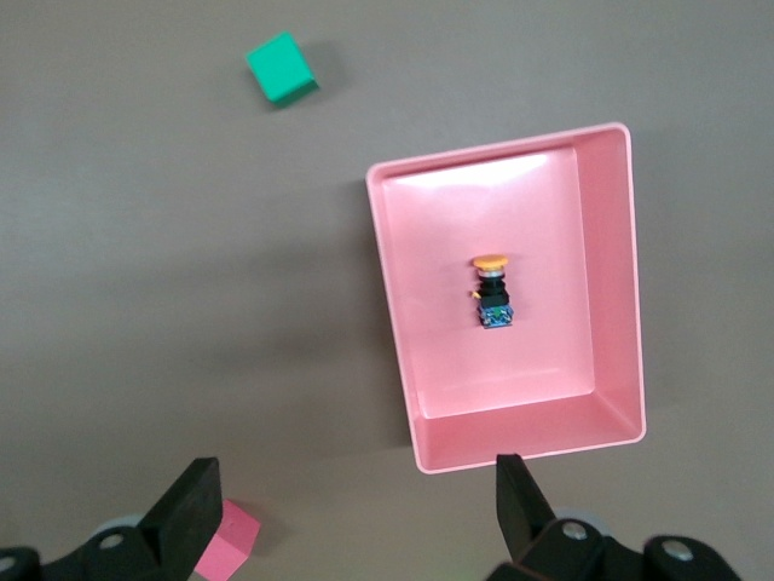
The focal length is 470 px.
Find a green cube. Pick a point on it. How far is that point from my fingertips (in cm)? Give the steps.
Where the fingertips would meet: pixel (359, 462), depth ~ 16.4 cm
Green cube: pixel (283, 73), depth ~ 45.6 cm
Ahead = object depth - fingertip depth = 45.6 - 16.4 = 29.2 cm
Right of the fingertips ~ -9.3 cm
Down from the fingertips ~ -27.4 cm
Total distance = sqrt(ahead**2 + right**2 + down**2) = sqrt(29.2**2 + (-9.3)**2 + (-27.4)**2) = 41.1 cm
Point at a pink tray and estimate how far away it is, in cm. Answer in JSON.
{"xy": [547, 384], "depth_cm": 57.8}
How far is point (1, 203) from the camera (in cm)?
53.1
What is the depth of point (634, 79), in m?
0.500
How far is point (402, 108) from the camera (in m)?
0.508
